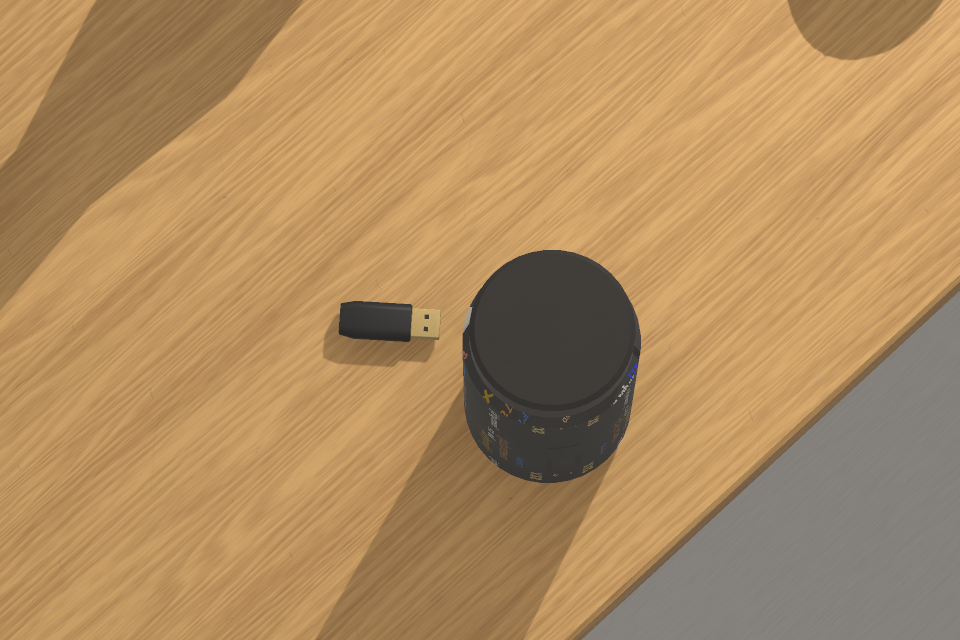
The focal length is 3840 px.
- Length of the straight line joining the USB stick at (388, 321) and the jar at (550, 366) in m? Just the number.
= 0.15
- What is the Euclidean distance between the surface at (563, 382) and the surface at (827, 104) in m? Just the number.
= 0.23
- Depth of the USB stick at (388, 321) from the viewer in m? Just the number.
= 1.59
